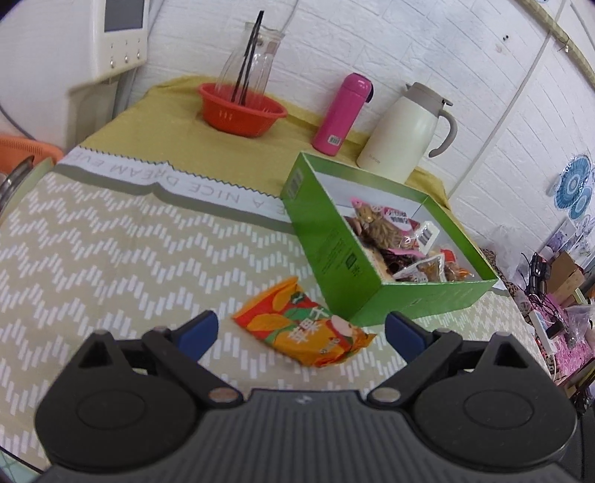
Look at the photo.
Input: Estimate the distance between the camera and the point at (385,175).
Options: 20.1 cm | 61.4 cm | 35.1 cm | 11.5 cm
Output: 61.4 cm
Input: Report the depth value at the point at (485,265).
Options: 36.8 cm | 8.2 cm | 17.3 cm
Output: 36.8 cm
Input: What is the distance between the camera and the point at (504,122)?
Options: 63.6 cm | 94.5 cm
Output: 63.6 cm
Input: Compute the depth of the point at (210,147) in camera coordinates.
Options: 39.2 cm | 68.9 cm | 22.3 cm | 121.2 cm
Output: 39.2 cm
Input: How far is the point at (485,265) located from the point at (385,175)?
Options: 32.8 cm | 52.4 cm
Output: 32.8 cm
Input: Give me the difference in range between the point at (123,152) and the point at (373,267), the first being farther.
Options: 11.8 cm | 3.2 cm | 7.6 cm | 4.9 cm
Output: 7.6 cm
